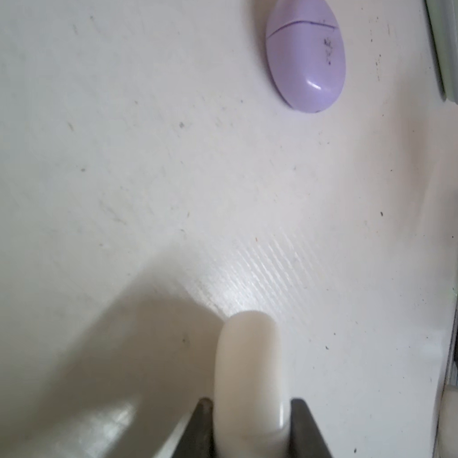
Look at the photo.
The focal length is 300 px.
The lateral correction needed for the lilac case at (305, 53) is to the right.
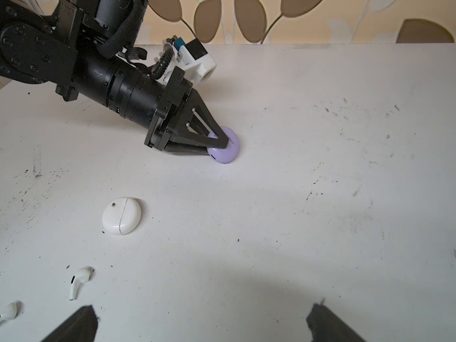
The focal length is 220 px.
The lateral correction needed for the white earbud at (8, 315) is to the left.
